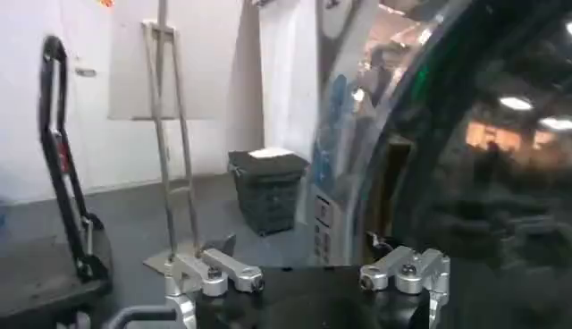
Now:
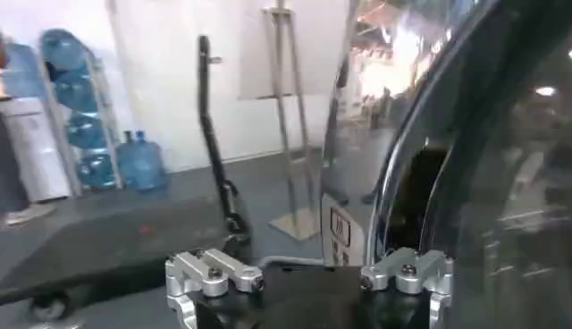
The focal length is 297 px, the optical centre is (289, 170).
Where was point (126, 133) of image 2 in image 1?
out of view
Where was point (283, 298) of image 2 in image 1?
on the gripper
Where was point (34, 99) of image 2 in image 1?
out of view
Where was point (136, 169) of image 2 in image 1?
out of view
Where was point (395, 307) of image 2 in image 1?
on the gripper
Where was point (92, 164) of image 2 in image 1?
out of view
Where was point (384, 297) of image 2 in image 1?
on the gripper
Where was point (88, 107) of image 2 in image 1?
out of view
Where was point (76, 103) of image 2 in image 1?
out of view
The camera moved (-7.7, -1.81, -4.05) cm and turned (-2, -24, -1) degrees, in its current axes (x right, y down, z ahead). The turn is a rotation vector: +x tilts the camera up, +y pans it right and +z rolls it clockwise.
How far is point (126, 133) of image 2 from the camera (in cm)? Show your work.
Same point in image 1: out of view, so can't triangulate
Depth by eye ≈ 160.9 cm
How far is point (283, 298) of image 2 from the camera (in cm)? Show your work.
Same point in image 1: it moves with the camera, so can't triangulate
Depth by eye ≈ 13.2 cm
